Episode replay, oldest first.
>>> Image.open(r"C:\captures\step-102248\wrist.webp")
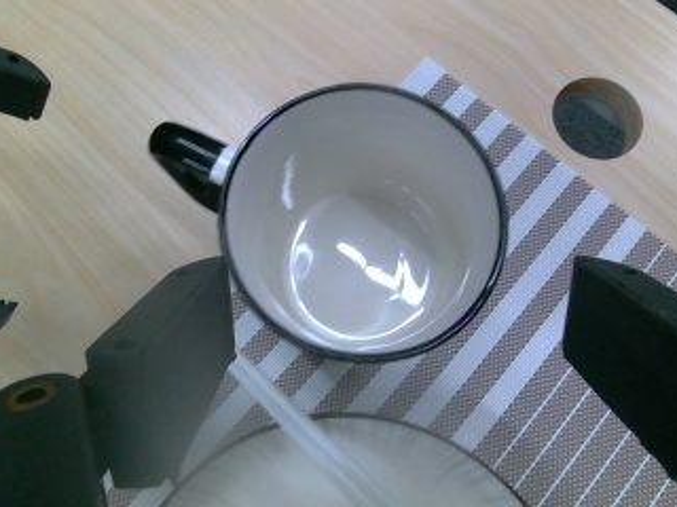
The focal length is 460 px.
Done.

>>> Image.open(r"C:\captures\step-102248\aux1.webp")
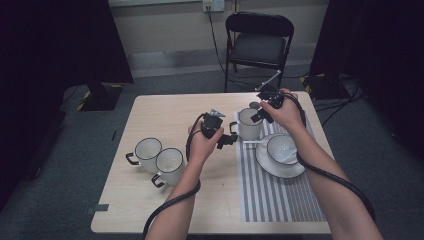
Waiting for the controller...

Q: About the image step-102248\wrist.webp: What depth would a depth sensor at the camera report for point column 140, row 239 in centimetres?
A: 24.1 cm
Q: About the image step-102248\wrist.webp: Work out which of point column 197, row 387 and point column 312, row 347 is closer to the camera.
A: point column 197, row 387
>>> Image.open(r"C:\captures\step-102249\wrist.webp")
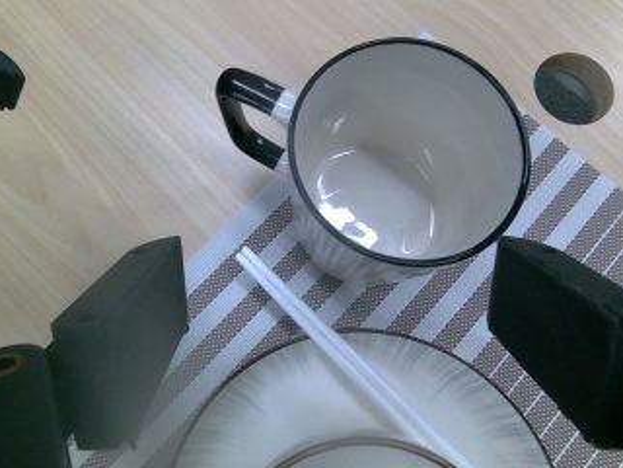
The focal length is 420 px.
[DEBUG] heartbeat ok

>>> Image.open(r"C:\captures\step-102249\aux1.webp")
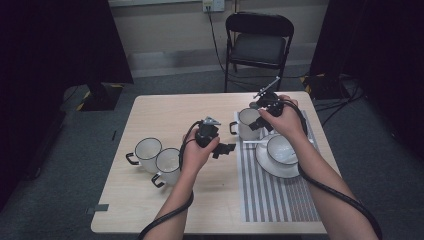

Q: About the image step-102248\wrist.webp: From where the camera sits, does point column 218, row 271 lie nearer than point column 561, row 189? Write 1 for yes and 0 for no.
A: 1
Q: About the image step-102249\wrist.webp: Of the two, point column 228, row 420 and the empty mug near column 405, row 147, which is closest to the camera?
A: point column 228, row 420
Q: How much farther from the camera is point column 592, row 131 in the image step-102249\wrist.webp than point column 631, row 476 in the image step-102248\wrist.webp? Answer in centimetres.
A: 5.6 cm
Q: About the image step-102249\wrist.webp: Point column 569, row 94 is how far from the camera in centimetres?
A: 28.3 cm
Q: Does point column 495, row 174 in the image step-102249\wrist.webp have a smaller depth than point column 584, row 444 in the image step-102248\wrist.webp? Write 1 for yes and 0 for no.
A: 1
